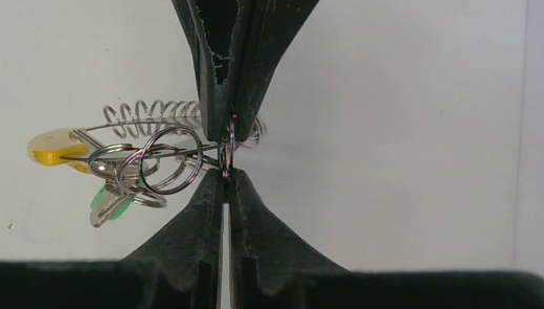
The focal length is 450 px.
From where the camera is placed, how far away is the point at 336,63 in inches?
18.07

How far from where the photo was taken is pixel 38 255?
306 millimetres

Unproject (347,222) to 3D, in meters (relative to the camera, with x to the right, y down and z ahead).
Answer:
(0.076, 0.069, 0.476)

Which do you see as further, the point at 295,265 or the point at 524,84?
the point at 524,84

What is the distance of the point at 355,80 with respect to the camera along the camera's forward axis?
0.474m

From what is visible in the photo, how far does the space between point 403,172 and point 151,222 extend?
29.6 centimetres

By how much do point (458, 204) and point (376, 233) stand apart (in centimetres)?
14.4

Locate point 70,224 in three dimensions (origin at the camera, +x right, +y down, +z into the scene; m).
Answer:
(-0.147, 0.051, 0.318)

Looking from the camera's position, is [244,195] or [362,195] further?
[362,195]

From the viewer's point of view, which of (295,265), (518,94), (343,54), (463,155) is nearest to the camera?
(295,265)

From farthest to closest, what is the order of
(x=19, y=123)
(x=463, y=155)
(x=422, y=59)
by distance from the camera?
(x=463, y=155), (x=422, y=59), (x=19, y=123)

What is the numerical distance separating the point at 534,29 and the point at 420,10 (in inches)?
9.04

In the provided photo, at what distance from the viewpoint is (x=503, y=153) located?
633 mm

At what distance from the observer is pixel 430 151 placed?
548mm

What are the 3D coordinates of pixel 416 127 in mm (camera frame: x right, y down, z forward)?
(165, -32, 532)

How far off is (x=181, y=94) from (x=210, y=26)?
0.268m

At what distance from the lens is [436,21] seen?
546 mm

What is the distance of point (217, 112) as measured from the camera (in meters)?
0.127

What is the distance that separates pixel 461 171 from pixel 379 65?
189 mm

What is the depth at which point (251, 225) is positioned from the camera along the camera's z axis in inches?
3.84

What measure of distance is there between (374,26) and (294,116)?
145mm

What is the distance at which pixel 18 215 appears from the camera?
297 mm

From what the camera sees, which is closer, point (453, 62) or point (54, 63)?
point (54, 63)
